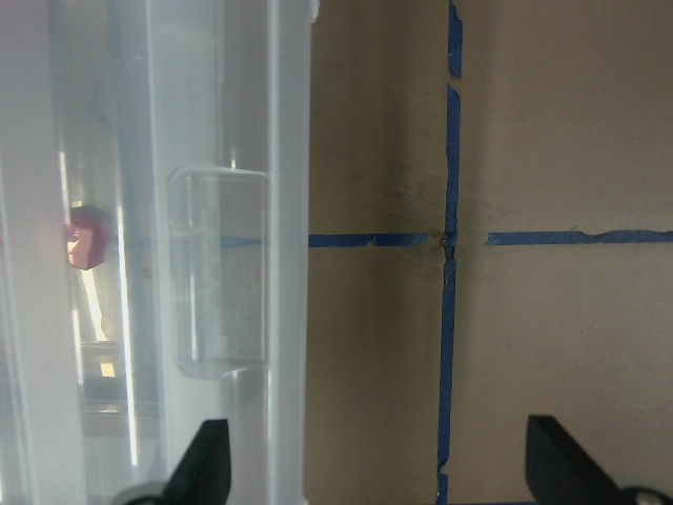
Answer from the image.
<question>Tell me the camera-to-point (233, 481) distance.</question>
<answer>225 millimeters</answer>
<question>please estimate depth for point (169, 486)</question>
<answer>111 millimeters</answer>
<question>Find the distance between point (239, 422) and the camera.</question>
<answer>219 millimeters</answer>
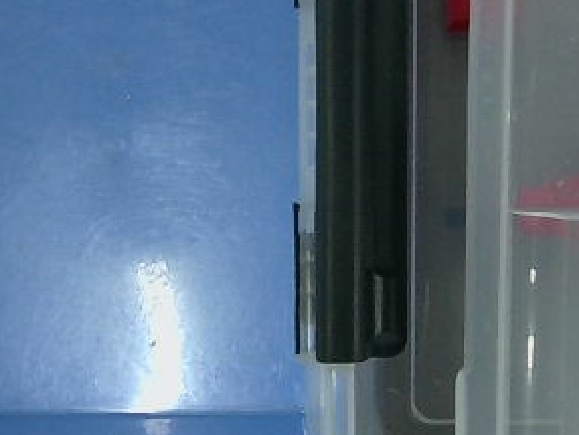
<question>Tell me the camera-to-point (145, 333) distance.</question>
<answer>497 millimeters</answer>
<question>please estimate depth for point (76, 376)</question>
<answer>501 millimeters</answer>
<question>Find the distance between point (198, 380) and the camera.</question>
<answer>496 millimeters</answer>
